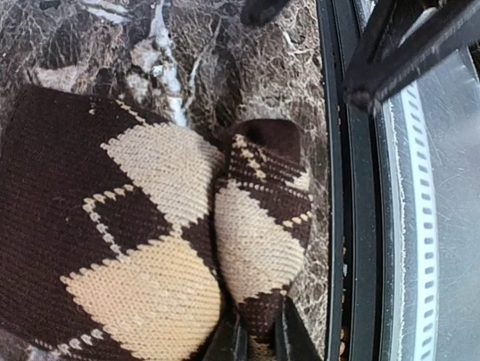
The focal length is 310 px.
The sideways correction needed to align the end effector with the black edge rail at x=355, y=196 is 0.05 meters to the right.
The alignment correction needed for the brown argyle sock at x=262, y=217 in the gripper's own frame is 0.00 meters to the right and 0.03 meters up.
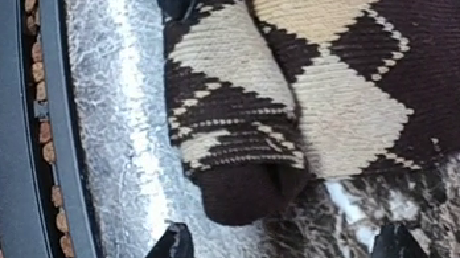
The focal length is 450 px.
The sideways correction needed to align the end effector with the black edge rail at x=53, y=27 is 0.09 meters to the left.
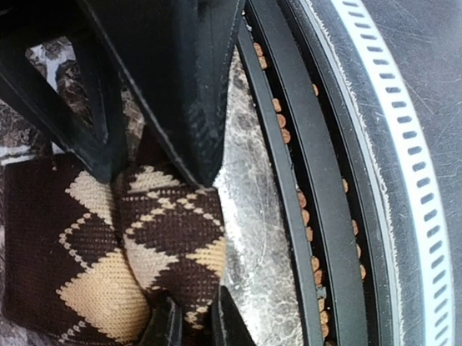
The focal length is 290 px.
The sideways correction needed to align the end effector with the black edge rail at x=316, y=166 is 0.06 meters to the right.
